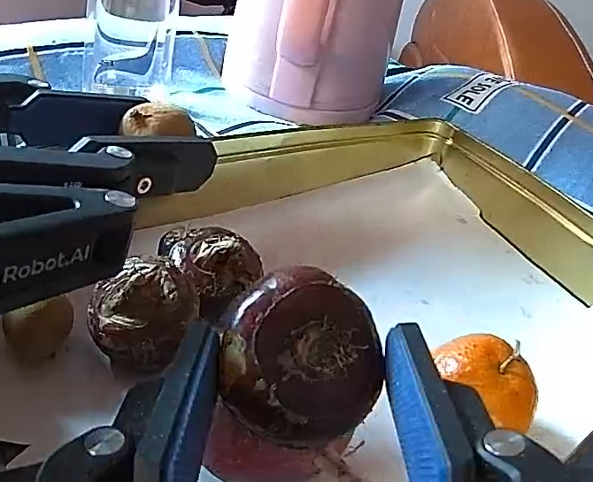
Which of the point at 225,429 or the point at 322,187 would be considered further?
the point at 322,187

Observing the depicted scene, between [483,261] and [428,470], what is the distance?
0.731 feet

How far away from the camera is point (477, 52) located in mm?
1290

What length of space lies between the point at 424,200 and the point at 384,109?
6.35 inches

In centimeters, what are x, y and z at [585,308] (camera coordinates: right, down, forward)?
(15.8, 3.9, 26.8)

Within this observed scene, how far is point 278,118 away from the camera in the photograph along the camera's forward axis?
40.8 cm

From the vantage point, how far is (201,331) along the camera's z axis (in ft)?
0.375

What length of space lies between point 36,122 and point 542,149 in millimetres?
344

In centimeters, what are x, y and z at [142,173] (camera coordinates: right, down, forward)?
(-4.3, -1.8, 14.8)

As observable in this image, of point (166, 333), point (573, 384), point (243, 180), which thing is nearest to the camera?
point (166, 333)

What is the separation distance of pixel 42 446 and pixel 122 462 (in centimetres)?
9.8

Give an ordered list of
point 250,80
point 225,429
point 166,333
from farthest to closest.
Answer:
point 250,80 → point 166,333 → point 225,429

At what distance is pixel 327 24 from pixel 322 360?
0.932 feet

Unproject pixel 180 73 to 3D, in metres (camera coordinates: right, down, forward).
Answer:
(-0.099, -0.140, 0.436)

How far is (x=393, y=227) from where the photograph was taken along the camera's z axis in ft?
0.962

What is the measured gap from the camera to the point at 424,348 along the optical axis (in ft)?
0.355

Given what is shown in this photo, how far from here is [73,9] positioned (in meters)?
1.669

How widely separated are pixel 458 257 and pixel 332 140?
9.3 centimetres

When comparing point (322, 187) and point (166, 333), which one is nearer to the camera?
point (166, 333)

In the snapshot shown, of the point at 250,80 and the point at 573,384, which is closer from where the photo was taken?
the point at 573,384

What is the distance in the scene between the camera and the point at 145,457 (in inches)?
3.07

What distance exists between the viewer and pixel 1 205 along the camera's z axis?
0.312 ft

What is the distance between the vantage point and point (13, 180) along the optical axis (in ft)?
0.357
